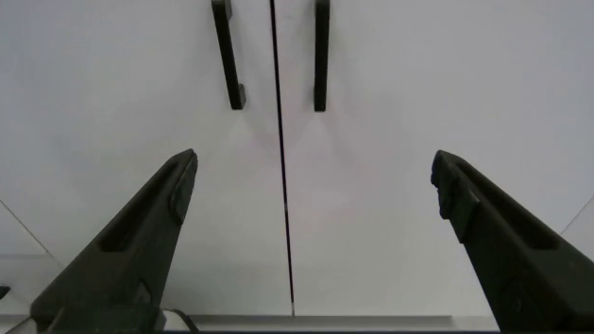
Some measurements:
is pixel [369, 25] behind pixel [138, 141] depth-wise
Reply YES or NO.
NO.
is pixel [330, 47] behind pixel [141, 254] depth-wise
Reply YES or NO.
YES.
is pixel [273, 162] behind pixel [301, 25] depth-wise
Reply YES or NO.
YES.
How far is it from pixel [301, 25] over to pixel [273, 162] in centimeters? Leave out the unit.
15.6
Pixel [51, 273] — depth in centimeters? Leave out the unit.
57.5
How far do you reckon pixel [138, 141] is from pixel [141, 254] in centimeters? Leave out the unit.
30.8
